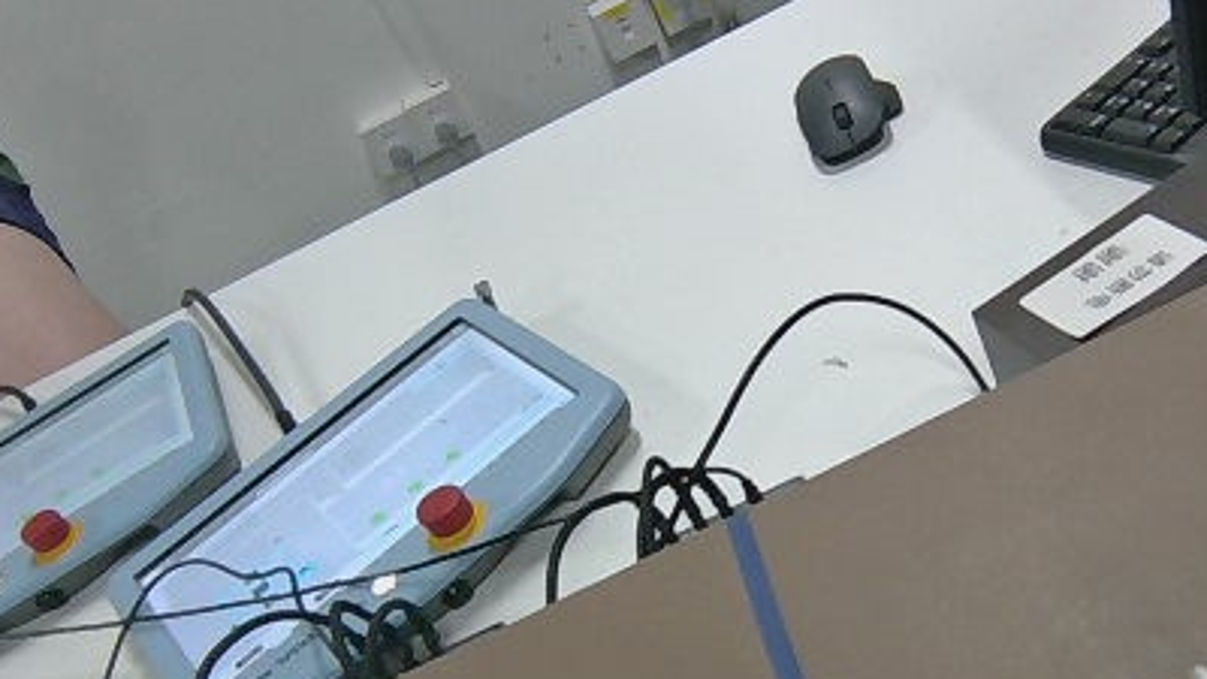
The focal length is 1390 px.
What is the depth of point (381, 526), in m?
0.797
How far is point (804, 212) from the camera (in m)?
0.920
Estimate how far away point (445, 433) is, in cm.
83.8
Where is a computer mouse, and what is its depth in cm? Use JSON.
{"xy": [846, 107], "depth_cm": 94.1}
